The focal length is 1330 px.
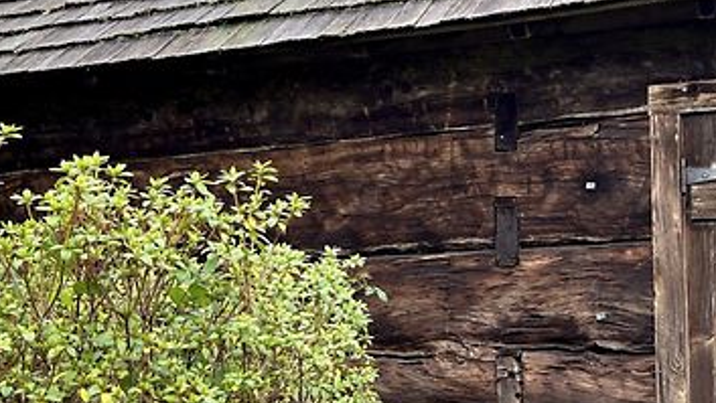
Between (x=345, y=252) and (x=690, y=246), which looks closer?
(x=690, y=246)

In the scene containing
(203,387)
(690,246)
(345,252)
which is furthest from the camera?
(345,252)

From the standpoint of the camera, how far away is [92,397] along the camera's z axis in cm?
384

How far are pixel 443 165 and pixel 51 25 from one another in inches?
104

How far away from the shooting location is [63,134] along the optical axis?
7734 millimetres

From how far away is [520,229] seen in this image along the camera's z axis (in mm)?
6206

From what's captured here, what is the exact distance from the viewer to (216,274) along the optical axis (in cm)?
422

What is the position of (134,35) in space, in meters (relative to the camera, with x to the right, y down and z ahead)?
(-1.16, -0.88, 7.16)

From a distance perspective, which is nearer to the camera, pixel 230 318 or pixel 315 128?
pixel 230 318

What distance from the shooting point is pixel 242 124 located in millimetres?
7087

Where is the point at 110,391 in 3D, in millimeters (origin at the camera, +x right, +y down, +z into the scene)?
(-684, 531, 3855)

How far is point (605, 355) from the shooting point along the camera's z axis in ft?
19.5

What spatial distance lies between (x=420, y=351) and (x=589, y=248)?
1.04 m

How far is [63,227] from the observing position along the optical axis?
13.4 ft

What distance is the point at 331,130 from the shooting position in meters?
6.79

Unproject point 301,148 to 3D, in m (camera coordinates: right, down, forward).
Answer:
(-0.29, -0.27, 6.88)

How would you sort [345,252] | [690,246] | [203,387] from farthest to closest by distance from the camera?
[345,252]
[690,246]
[203,387]

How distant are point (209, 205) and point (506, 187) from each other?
7.84ft

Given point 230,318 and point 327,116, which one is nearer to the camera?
point 230,318

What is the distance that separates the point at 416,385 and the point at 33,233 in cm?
285

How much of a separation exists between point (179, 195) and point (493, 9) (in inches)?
86.4

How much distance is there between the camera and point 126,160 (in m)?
7.46

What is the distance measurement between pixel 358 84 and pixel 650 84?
5.17ft
